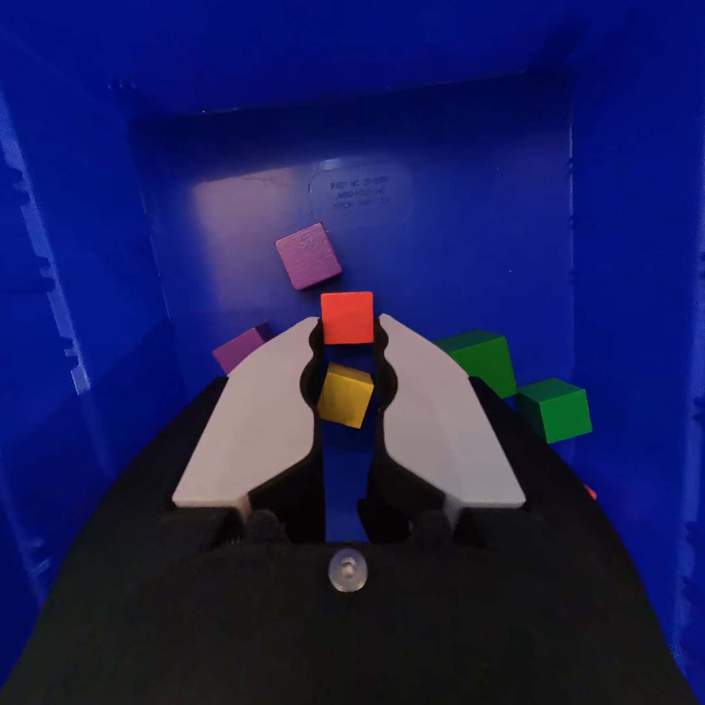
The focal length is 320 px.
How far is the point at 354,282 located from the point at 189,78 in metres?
0.09

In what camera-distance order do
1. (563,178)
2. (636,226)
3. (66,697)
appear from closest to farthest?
(66,697)
(636,226)
(563,178)

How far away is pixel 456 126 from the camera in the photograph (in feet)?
0.44

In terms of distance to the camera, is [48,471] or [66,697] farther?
[48,471]

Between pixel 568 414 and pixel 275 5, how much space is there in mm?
177

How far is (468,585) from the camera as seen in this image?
0.05 m

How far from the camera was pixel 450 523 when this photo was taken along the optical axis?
2.50 inches

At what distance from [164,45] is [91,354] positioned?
99mm

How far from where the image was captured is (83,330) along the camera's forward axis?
10.0 cm

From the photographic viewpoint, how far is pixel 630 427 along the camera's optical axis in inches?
5.22

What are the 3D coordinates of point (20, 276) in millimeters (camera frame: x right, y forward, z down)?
(-87, 84, -20)

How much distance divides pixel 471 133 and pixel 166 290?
148 millimetres

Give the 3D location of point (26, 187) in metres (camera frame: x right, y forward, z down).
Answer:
(-0.090, 0.087, -0.045)

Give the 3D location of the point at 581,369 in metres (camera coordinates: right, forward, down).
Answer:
(0.106, 0.152, 0.008)

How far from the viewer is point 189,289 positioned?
14.2 cm

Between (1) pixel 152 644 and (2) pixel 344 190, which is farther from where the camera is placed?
(2) pixel 344 190

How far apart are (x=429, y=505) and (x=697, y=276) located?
113 mm

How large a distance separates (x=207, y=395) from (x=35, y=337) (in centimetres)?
4.9

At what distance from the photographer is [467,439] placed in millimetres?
75

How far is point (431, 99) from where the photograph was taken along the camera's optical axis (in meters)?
0.13

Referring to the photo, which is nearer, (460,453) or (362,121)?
(460,453)

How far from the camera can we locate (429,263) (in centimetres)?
14.5

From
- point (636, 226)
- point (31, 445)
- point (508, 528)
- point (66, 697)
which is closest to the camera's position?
point (66, 697)
